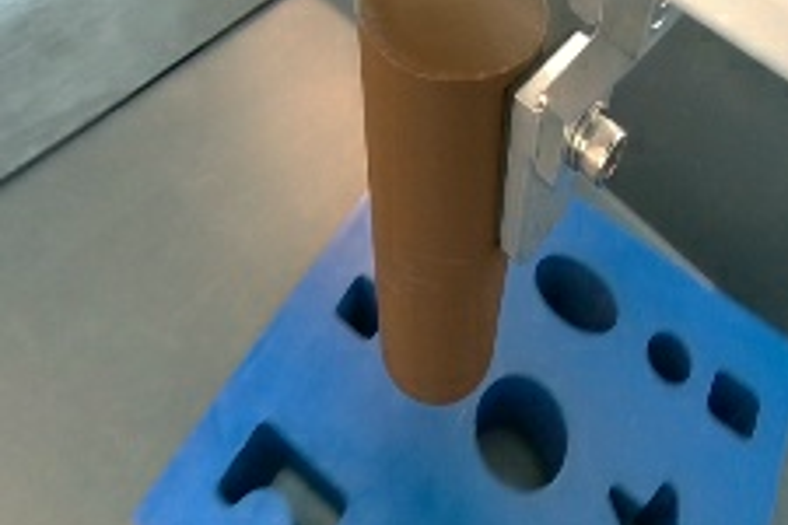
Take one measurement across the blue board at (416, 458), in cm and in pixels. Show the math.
Actual span ~ 27.3 cm
Edges: (177, 455), (780, 465)
Span in pixels = sqrt((780 - 177)**2 + (465 - 455)**2) = 603 px
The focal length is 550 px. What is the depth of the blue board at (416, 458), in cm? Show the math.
Distance = focal length * actual span / span in pixels = 550 * 27.3 / 603 = 24.9 cm
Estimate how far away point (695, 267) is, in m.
0.358
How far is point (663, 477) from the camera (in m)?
0.246
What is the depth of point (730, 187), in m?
0.326
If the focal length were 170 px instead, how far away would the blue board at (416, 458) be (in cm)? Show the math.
Distance = focal length * actual span / span in pixels = 170 * 27.3 / 603 = 7.7 cm
